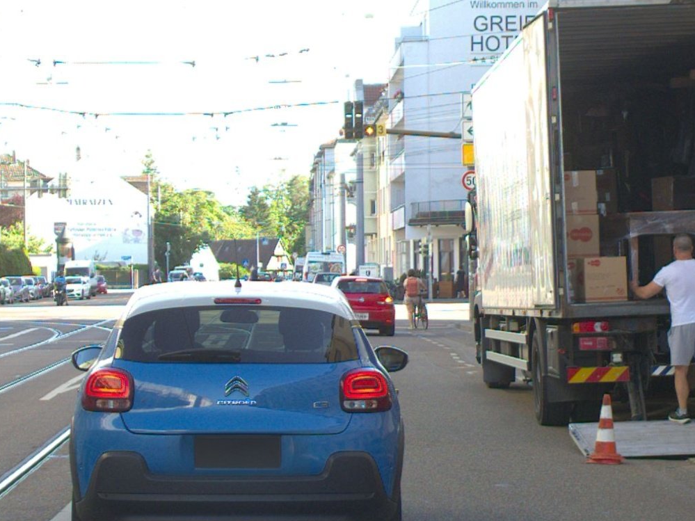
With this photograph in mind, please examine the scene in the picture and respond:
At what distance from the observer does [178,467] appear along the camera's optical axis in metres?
11.4

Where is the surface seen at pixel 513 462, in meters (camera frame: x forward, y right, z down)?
(19.55, 1.36, 1.64)

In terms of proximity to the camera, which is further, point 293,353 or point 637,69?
point 637,69

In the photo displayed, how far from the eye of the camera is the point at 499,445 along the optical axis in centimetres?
2160

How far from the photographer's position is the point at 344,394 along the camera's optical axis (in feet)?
37.8

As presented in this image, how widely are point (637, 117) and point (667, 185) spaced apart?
4.53ft

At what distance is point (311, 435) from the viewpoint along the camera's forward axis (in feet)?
37.4

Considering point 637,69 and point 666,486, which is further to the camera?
point 637,69

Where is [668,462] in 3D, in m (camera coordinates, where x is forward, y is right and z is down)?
(19.75, 2.66, 1.66)

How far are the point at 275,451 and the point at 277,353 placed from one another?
18.7 inches

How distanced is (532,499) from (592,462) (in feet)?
10.9

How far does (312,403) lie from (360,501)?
0.53m

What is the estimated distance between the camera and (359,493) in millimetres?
11411

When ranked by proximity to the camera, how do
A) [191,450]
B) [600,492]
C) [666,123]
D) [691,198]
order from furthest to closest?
[666,123] → [691,198] → [600,492] → [191,450]

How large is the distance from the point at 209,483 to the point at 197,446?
11.0 inches

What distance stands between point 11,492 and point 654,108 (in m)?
14.8

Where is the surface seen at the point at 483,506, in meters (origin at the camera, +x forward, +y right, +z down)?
(15.71, 0.89, 1.61)

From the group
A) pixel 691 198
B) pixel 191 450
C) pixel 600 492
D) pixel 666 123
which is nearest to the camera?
pixel 191 450

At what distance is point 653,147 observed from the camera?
2912 cm

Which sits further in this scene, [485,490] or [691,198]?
[691,198]

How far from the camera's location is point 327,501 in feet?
37.2

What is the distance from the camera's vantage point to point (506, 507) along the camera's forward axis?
51.5 ft

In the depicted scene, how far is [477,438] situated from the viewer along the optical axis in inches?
868
